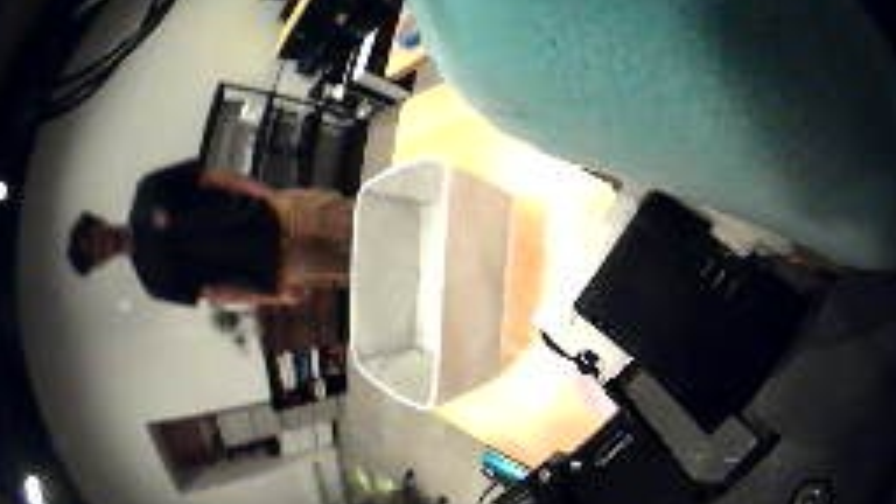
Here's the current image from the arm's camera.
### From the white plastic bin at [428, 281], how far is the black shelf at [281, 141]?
95.7in

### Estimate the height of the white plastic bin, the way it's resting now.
6.3in

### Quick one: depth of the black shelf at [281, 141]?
73.2in

